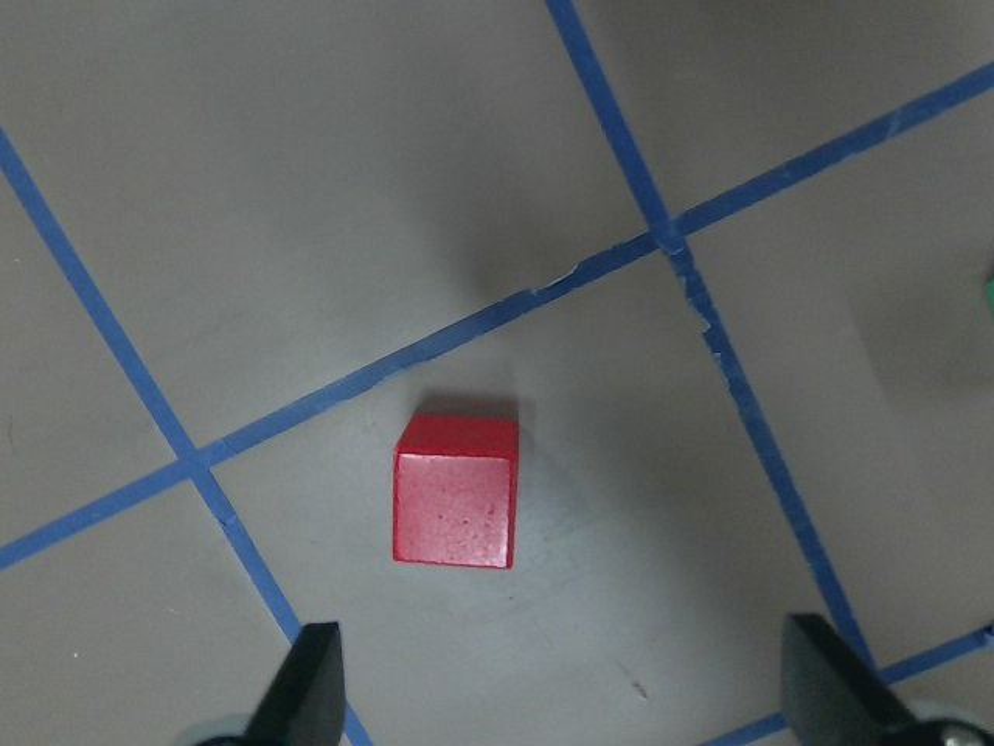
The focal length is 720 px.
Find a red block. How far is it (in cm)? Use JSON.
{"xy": [454, 462], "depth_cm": 27.6}
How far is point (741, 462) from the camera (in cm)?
32.7
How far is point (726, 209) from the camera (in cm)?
30.5
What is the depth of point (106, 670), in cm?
35.6
